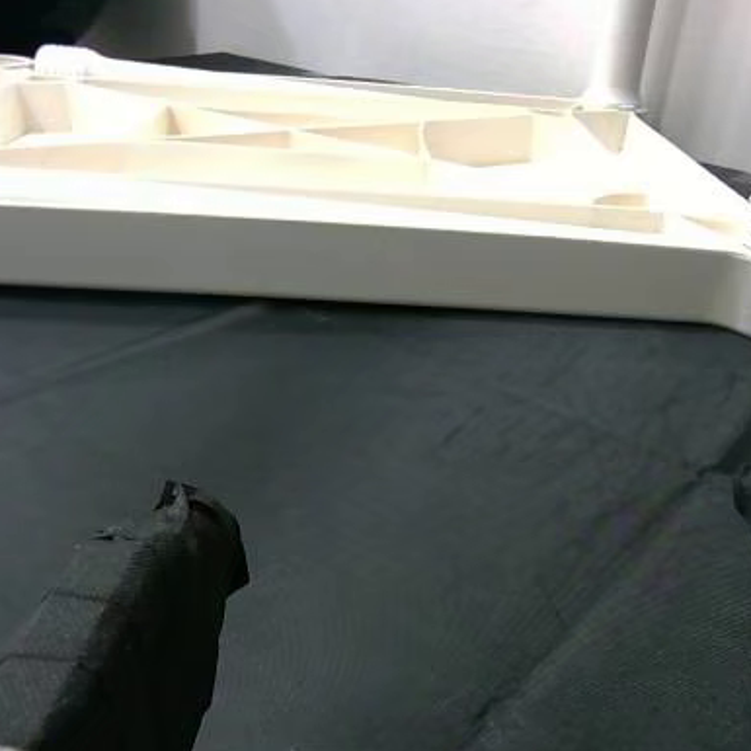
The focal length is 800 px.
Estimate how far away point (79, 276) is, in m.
0.34
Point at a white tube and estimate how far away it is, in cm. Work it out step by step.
Location: (615, 79)
Endpoints: (601, 30), (649, 38)
Size in pixels = √((649 − 601)² + (38 − 30)²) = 49 px
True size ≈ 3.7 cm
Distance from the camera = focal length × true size / size in pixels = 800 × 3.7 / 49 = 60.4 cm
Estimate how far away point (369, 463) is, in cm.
24.7
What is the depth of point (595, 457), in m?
0.26
